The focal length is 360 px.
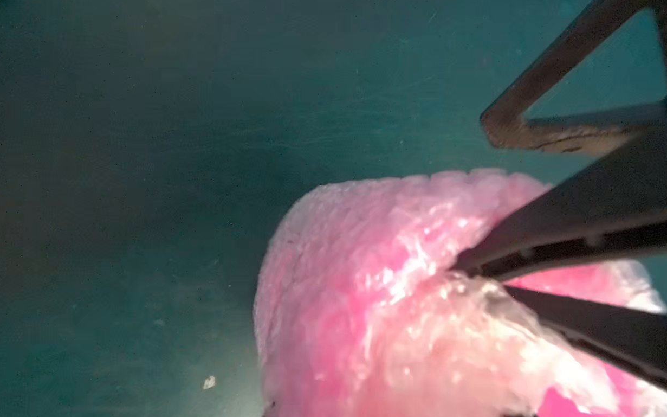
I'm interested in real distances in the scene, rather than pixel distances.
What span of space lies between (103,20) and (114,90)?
3.5cm

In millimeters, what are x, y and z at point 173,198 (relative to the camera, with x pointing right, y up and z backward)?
(-82, 6, -212)

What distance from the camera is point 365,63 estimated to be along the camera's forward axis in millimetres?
242

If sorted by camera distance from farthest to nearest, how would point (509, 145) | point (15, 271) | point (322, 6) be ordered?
point (322, 6)
point (15, 271)
point (509, 145)

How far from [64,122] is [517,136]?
0.21m

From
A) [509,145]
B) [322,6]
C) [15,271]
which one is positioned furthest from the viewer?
[322,6]

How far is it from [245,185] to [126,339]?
0.290ft

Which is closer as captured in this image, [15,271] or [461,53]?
[15,271]

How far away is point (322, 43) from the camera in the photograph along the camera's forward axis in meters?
0.23

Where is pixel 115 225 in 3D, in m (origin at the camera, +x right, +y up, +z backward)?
(-0.105, -0.006, -0.205)

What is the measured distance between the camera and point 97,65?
206 millimetres

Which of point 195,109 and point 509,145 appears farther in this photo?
point 195,109

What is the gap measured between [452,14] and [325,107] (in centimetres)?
12.8

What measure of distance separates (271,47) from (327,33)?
38 millimetres

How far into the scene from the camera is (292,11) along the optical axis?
23.1 cm

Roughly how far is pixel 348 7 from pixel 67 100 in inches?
6.41

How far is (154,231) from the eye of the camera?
8.22 inches

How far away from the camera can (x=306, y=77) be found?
232 millimetres

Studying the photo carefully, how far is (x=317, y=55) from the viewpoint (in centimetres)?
23.4

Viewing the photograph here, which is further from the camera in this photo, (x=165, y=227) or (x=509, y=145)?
(x=165, y=227)

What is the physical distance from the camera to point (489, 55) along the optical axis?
26.9 centimetres

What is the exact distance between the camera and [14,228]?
195 mm

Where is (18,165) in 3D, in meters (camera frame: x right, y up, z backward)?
(-0.142, 0.020, -0.197)
